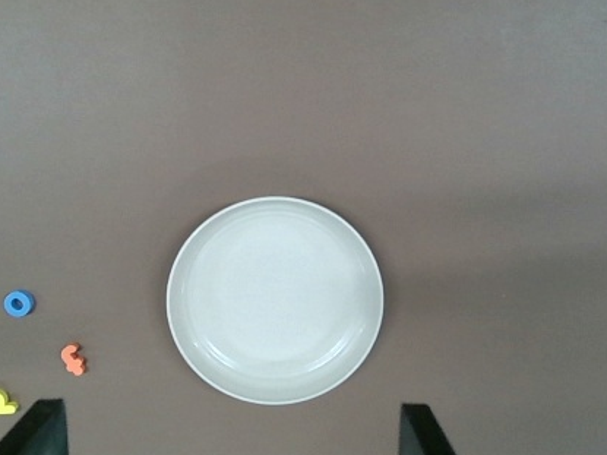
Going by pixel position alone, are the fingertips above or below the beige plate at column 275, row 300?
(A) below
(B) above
(A)
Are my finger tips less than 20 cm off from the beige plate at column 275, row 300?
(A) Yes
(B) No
(B)
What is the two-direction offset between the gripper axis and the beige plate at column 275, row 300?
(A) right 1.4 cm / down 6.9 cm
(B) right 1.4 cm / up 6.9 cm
(A)
